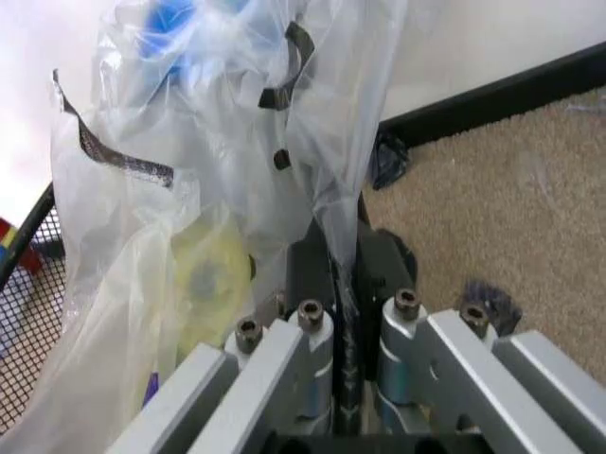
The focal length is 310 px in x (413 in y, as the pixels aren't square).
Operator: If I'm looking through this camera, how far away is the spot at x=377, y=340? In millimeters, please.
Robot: Looks like 98 mm.
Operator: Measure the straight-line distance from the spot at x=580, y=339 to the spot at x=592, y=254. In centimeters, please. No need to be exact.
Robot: About 8 cm apart.
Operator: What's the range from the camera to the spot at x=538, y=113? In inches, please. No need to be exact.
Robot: Roughly 17 in.
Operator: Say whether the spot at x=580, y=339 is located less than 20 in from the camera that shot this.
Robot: Yep.
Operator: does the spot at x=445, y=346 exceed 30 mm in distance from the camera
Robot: Yep.
